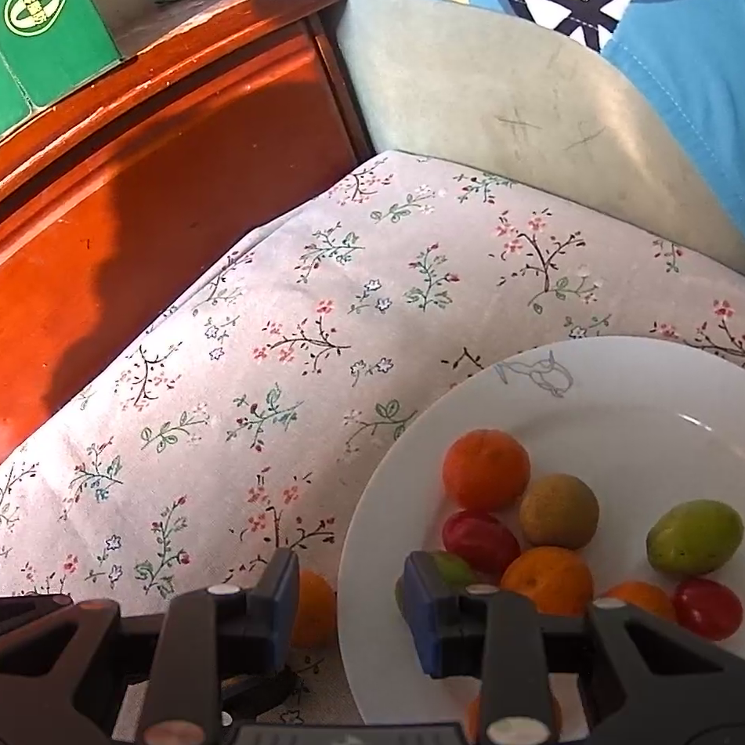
Measuring each object's horizontal distance from the right edge of the image, which is farther, the orange at x=486, y=471 or the red fruit at x=707, y=609?
the orange

In a copy of this image mirrored left-to-right, is the red fruit at x=707, y=609 to the right or left of the orange at x=486, y=471?
left

Going by the picture, should the white plate at x=660, y=425 be shifted left or right to make it more off-centre?
right

Should a centred tool travel away from or towards the left side of the frame to grab the white plate at x=660, y=425?
away from

